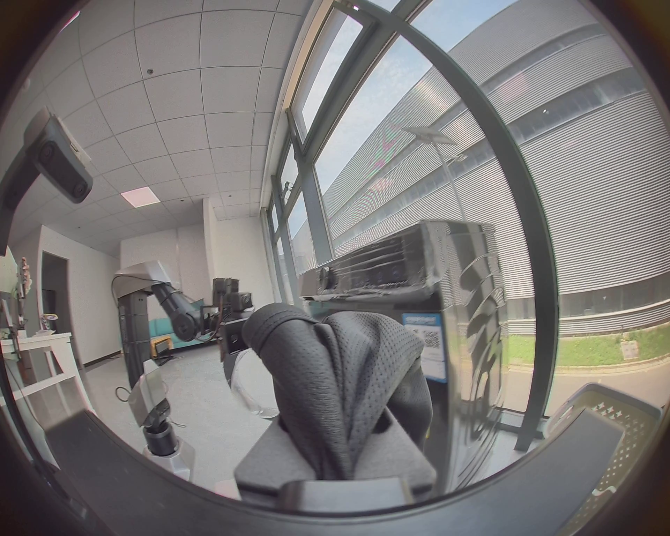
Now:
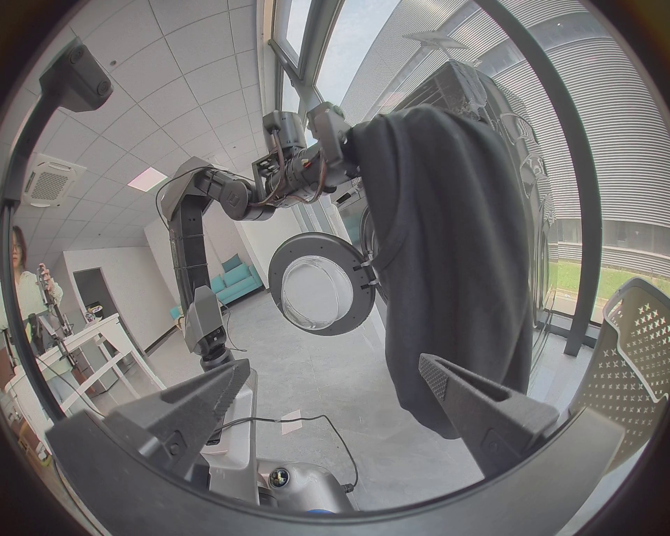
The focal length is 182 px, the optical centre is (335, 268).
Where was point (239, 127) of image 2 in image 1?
[239, 179]
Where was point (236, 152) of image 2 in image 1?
[230, 201]
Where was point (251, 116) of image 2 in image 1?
[252, 172]
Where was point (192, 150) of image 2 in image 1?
[190, 186]
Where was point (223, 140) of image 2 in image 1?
[221, 187]
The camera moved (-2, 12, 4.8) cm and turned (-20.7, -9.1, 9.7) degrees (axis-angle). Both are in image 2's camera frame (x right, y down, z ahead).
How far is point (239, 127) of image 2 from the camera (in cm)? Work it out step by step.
In image 1: (239, 179)
Lens distortion: too large to triangulate
Depth by eye ≈ 257.6 cm
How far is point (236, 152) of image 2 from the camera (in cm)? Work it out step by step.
In image 1: (230, 201)
Lens distortion: too large to triangulate
Depth by eye ≈ 329.6 cm
